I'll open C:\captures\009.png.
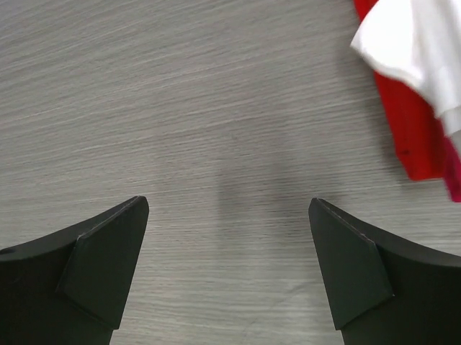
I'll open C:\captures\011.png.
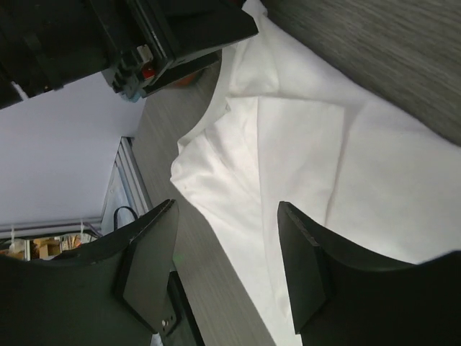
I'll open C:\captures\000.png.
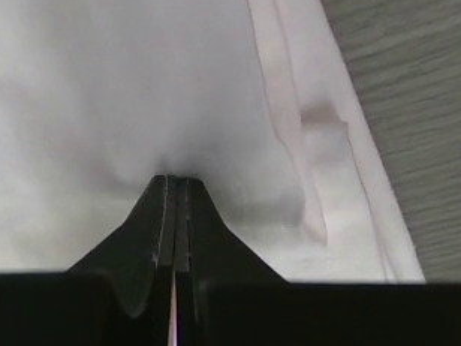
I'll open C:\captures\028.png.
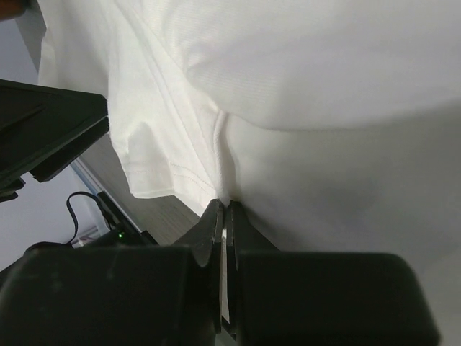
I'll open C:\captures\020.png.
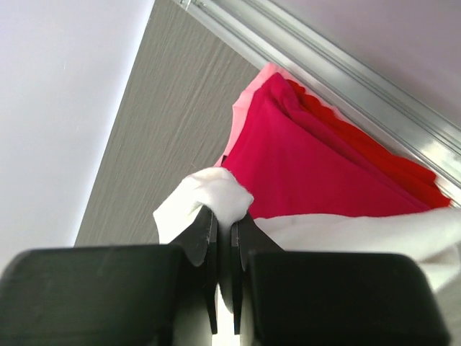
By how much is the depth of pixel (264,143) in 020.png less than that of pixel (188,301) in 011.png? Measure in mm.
109 mm
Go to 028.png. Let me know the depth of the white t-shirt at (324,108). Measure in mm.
85 mm
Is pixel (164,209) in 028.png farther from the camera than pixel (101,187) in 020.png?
No
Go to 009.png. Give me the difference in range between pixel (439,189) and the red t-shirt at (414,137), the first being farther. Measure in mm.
27 mm
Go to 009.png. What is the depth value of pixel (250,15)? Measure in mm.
242 mm
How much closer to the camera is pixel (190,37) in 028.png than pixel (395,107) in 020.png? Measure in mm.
193 mm
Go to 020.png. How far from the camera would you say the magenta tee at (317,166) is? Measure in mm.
254 mm
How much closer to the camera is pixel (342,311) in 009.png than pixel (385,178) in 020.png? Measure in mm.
132 mm
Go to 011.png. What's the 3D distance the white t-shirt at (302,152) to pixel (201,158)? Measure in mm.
135 mm
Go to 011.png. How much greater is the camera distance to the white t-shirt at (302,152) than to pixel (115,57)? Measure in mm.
58 mm
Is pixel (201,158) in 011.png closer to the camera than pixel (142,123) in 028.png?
No
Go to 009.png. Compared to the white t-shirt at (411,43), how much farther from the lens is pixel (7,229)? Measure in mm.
178 mm
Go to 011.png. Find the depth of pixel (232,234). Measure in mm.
307 mm
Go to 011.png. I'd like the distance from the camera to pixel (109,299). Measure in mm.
66 mm
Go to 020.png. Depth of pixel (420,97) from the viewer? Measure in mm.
293 mm
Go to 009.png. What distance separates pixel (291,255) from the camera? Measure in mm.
214 mm
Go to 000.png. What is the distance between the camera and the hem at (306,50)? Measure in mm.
132 mm
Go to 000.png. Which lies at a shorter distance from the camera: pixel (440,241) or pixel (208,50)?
Pixel (208,50)
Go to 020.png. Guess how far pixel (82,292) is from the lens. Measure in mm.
31 mm
